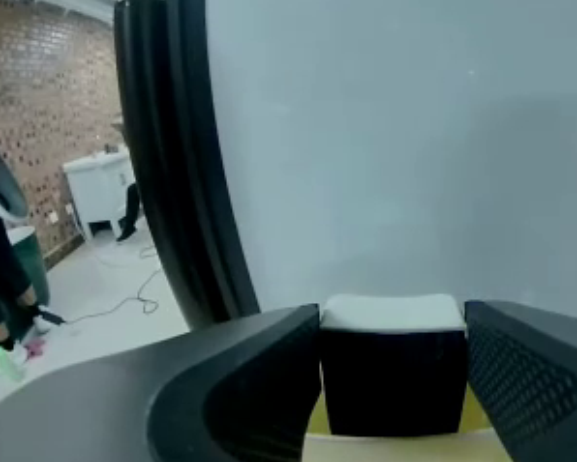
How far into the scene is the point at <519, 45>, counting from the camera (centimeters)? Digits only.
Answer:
6.9
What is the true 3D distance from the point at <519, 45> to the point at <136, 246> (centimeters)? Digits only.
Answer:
316.3
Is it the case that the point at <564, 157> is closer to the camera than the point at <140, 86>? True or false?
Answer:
True
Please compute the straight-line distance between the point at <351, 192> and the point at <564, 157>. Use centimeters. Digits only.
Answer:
9.4
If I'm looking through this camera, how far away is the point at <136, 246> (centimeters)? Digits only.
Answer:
284.9
